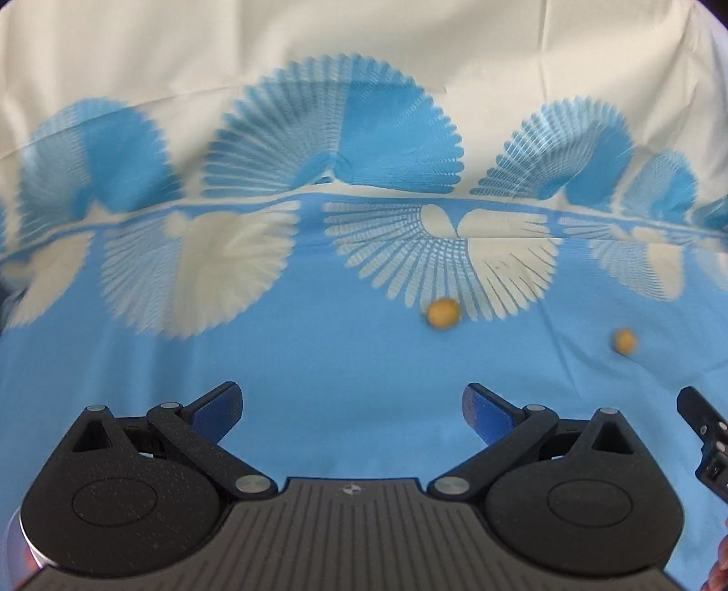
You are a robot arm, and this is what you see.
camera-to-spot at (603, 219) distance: 369 millimetres
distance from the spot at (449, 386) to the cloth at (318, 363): 103 millimetres
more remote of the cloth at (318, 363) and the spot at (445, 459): the cloth at (318, 363)
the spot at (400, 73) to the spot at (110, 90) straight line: 296 millimetres
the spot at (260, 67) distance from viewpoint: 247 millimetres
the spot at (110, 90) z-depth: 224 millimetres
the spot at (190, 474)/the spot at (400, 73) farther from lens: the spot at (400, 73)
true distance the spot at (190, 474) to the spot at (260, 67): 321 millimetres
